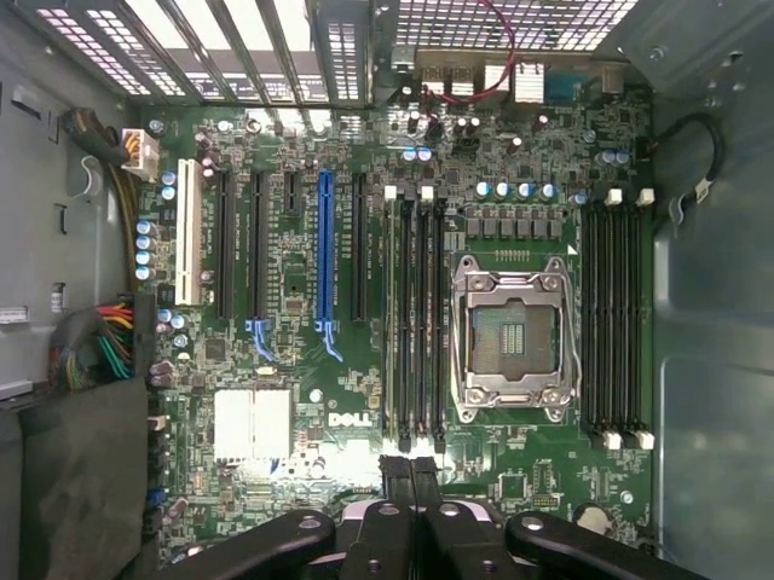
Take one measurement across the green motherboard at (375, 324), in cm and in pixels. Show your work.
Actual size ≈ 30.5 cm
Opposite edges: (159, 332), (650, 314)
Apparent size = sqrt((650 - 159)^2 + (332 - 314)^2) = 491 px
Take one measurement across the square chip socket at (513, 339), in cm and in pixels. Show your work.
Actual size ≈ 8.3 cm
Opposite edges: (513, 273), (515, 407)
Apparent size = sqrt((515 - 513)^2 + (407 - 273)^2) = 134 px
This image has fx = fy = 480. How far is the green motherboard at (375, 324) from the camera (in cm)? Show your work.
Depth = focal length * actual size / apparent size = 480 * 30.5 / 491 = 29.8 cm
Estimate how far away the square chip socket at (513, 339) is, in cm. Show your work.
Depth = focal length * actual size / apparent size = 480 * 8.3 / 134 = 29.7 cm
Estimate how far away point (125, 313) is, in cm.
26.4
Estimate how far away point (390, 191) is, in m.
0.279
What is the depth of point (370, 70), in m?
0.257
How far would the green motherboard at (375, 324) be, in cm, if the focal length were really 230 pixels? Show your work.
Depth = focal length * actual size / apparent size = 230 * 30.5 / 491 = 14.3 cm
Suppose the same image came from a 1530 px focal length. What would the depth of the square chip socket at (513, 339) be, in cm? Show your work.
Depth = focal length * actual size / apparent size = 1530 * 8.3 / 134 = 94.8 cm
